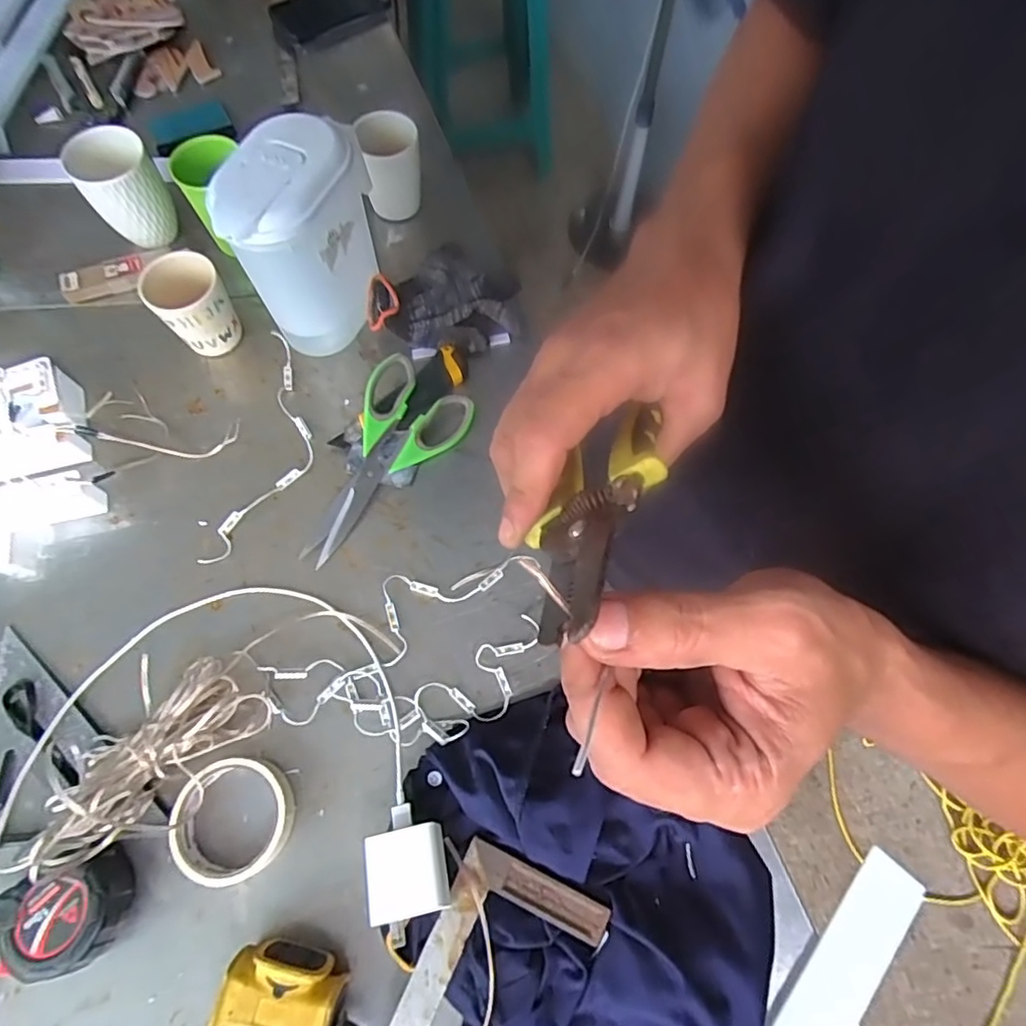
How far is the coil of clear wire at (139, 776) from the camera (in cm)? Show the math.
Opposite edges: (25, 857), (259, 677)
Actual size ≈ 24.0 cm
Apparent size = sqrt((259 - 25)^2 + (857 - 677)^2) = 295 px
Focal length ≈ 590 px
Depth = focal length * actual size / apparent size = 590 * 24.0 / 295 = 48.0 cm
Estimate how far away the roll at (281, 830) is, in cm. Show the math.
Opposite edges: (231, 757), (231, 887)
Actual size ≈ 10.4 cm
Apparent size = 887 - 757 = 130 px
Depth = focal length * actual size / apparent size = 590 * 10.4 / 130 = 47.2 cm
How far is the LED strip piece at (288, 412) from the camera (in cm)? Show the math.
Opposite edges: (281, 334), (205, 566)
Actual size ≈ 24.7 cm
Apparent size = sqrt((281 - 205)^2 + (566 - 334)^2) = 244 px
Depth = focal length * actual size / apparent size = 590 * 24.7 / 244 = 59.7 cm
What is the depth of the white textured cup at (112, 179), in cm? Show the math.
Opposite edges: (87, 128), (160, 248)
Actual size ≈ 15.7 cm
Apparent size = sqrt((160 - 87)^2 + (248 - 128)^2) = 140 px
Depth = focal length * actual size / apparent size = 590 * 15.7 / 140 = 66.2 cm
